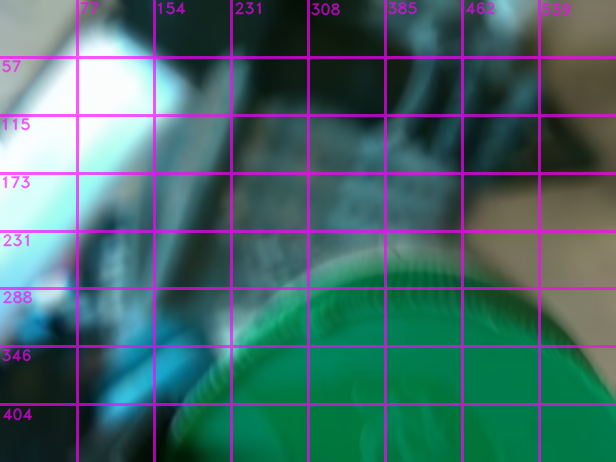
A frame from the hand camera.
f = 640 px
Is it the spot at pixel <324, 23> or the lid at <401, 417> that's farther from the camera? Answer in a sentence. Seen from the camera, of the spot at pixel <324, 23> and the lid at <401, 417> the further one is the spot at pixel <324, 23>.
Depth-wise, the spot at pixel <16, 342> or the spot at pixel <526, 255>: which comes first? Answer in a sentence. Comparing the spot at pixel <16, 342> and the spot at pixel <526, 255>, the smaller distance from the camera belongs to the spot at pixel <16, 342>.
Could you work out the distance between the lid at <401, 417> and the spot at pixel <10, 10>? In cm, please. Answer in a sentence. distance from the lid at <401, 417> to the spot at pixel <10, 10> is roughly 89.7 centimetres
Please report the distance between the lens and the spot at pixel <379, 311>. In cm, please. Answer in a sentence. From where the picture was taken, the spot at pixel <379, 311> is about 7.8 centimetres away.
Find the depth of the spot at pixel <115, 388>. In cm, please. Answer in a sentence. The camera is separated from the spot at pixel <115, 388> by 39.3 centimetres.
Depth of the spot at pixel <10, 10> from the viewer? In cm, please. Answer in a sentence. The spot at pixel <10, 10> has a depth from the camera of 84.4 centimetres.
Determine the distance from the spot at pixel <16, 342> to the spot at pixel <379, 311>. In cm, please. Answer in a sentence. The spot at pixel <16, 342> and the spot at pixel <379, 311> are 32.9 centimetres apart.
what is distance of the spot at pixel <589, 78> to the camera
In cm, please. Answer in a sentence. In this image, the depth of the spot at pixel <589, 78> is roughly 52.2 centimetres.
